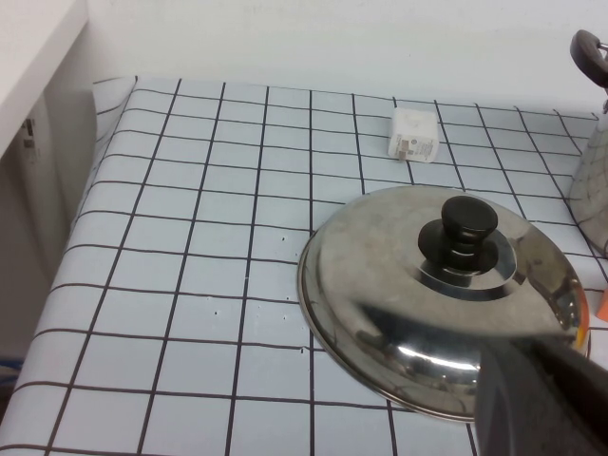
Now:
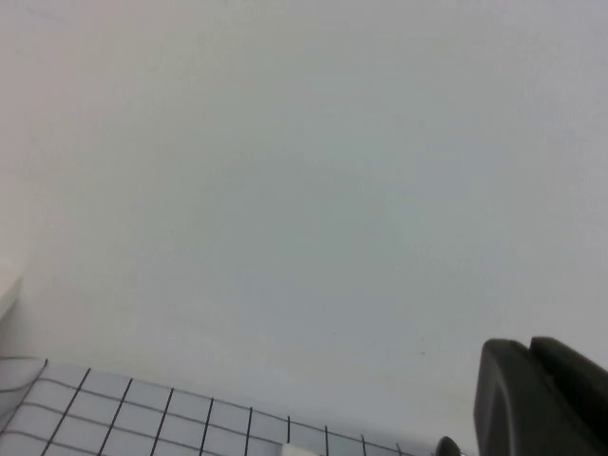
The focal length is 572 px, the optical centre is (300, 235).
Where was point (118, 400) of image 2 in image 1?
[217, 99]
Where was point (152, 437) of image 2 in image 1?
[259, 124]
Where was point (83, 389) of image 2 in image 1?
[179, 95]
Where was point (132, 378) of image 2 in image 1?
[225, 82]
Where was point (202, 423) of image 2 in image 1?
[306, 109]
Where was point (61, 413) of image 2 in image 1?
[164, 114]
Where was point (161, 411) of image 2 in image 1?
[261, 104]
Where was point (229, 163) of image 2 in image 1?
out of view
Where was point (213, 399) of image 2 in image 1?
[311, 90]
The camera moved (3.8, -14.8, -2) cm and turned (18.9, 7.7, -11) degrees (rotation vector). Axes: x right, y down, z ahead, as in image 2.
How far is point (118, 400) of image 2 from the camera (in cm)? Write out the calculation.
In image 1: (217, 99)
Lens distortion: small
With the camera's turn undone = (217, 99) rotated by (-18.9, -7.7, 11) degrees = (149, 268)
Shift in y = 268 - 400 = -132 px
Pixels from centre = 268 - 235 = 33 px
Depth = (focal length * move down - pixels from centre * move ahead) / shift = (572 * (-14.8) - 33 * (-2)) / (-132) = (-8465.6 - (-66)) / (-132) = -8399.6 / (-132) = 63.6 cm
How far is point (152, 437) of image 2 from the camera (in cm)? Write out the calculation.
In image 1: (259, 124)
Lens distortion: small
With the camera's turn undone = (259, 124) rotated by (-18.9, -7.7, 11) degrees = (185, 300)
Shift in y = 300 - 437 = -137 px
Pixels from centre = 300 - 235 = 65 px
Depth = (focal length * move down - pixels from centre * move ahead) / shift = (572 * (-14.8) - 65 * (-2)) / (-137) = (-8465.6 - (-130)) / (-137) = -8335.6 / (-137) = 60.8 cm
